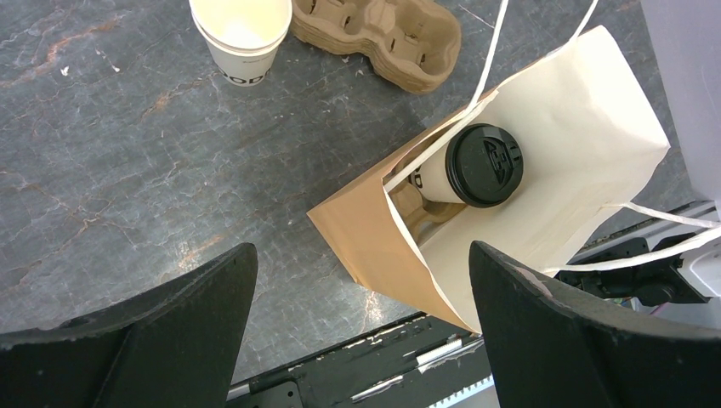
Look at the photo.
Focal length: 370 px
- jaw tip to the paper bag at pixel (587,127) distance: 26.6 cm
